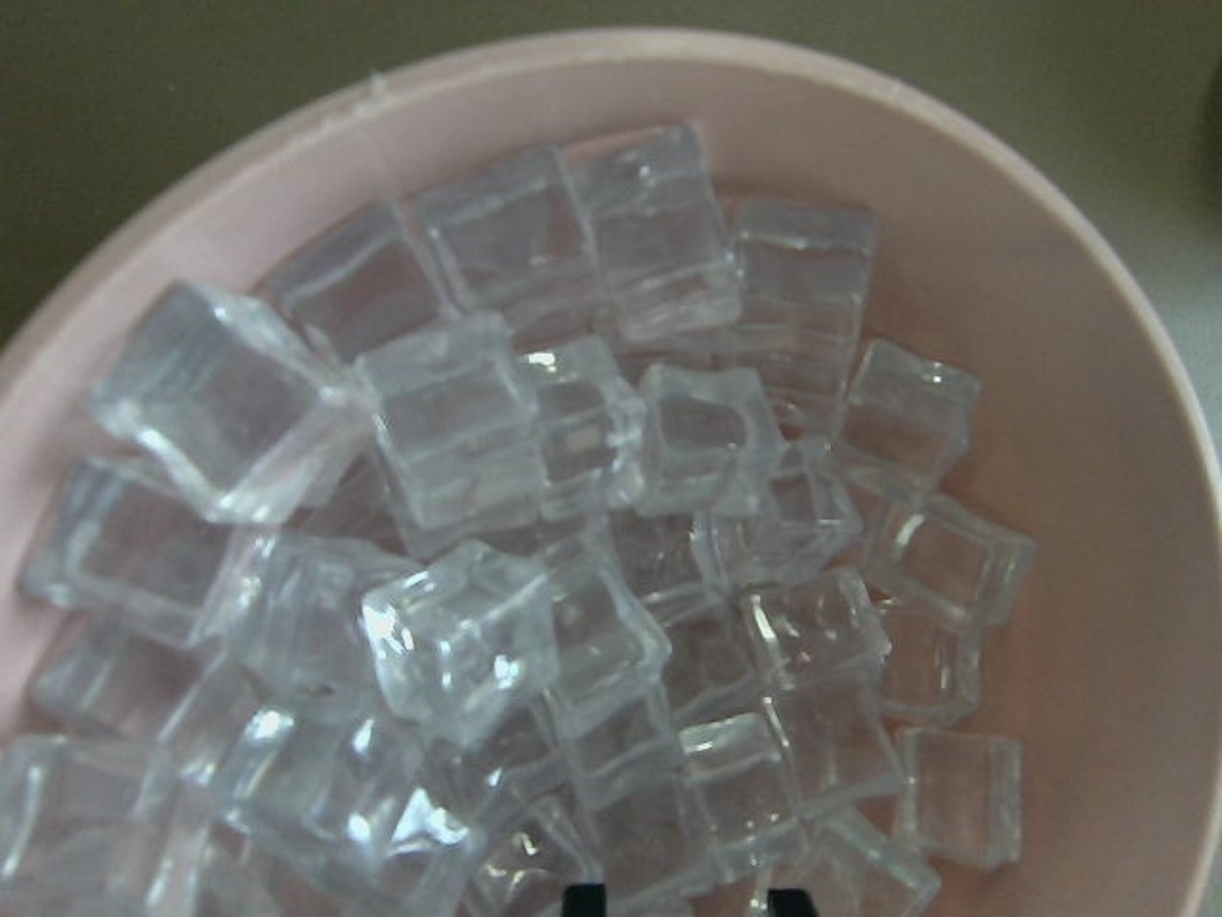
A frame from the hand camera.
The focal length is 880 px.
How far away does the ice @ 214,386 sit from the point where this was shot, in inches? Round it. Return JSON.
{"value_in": 5}
